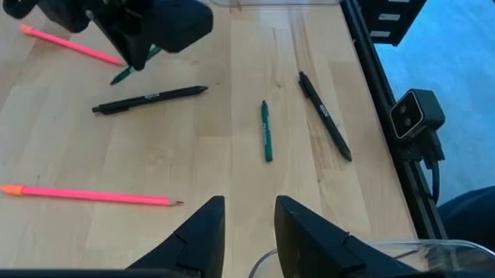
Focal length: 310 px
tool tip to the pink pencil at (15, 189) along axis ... 0.187 m
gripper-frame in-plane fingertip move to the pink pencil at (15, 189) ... left: 0.225 m; down: 0.078 m
